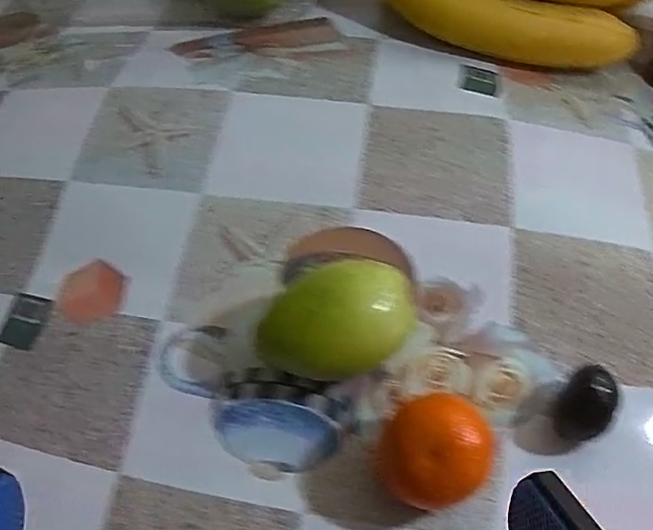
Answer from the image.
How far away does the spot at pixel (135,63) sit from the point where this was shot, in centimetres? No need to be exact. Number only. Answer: 30
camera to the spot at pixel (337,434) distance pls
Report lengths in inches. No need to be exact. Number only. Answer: 8
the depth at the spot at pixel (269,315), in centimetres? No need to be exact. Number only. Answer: 19
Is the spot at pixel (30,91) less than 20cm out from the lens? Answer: no
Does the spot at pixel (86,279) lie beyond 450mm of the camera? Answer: no
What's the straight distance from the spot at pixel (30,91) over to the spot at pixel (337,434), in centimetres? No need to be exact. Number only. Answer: 25
